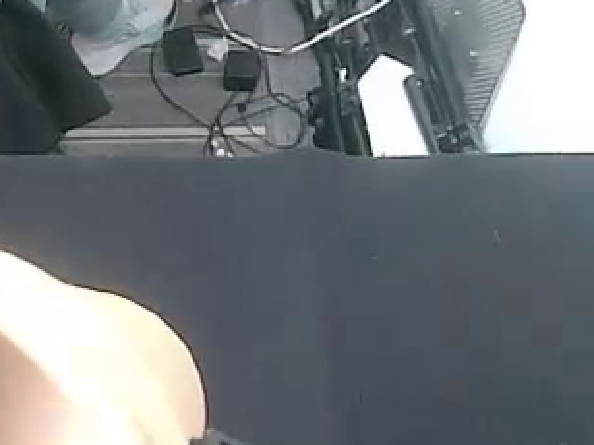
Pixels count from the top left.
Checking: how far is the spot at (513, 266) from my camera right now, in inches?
Its depth is about 17in.
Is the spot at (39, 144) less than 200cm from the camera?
yes
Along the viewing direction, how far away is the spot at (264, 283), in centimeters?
Its depth is about 43cm.
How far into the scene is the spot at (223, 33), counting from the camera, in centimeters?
168cm.
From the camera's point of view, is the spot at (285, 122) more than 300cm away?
no
